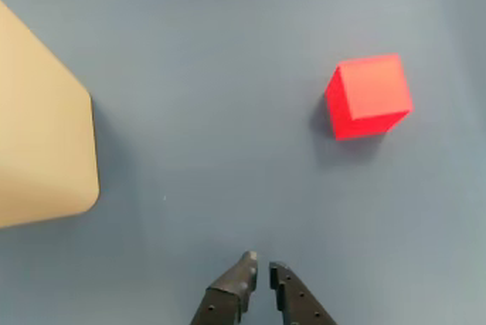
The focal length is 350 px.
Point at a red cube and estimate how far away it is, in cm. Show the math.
Position in the image: (370, 94)
Edges: (328, 106), (407, 86)
Size in pixels = sqrt((407 - 328)**2 + (106 - 86)**2) = 81 px
True size ~ 3.7 cm
Distance = focal length * true size / size in pixels = 350 * 3.7 / 81 = 16.0 cm
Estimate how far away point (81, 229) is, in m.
0.176
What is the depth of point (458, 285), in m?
0.170
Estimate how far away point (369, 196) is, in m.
0.177
